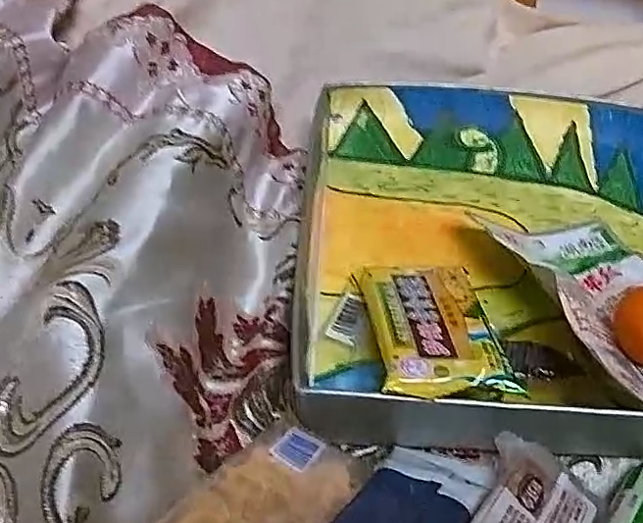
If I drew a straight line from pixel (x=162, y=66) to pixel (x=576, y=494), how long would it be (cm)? 32 centimetres or so.
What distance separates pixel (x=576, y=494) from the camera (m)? I'd estimate 0.26 metres.
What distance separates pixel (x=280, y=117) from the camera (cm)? About 48 centimetres.
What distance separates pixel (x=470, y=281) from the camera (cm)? Depth: 37 centimetres.
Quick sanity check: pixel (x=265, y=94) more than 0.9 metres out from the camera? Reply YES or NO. NO
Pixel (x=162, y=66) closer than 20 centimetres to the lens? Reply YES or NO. NO
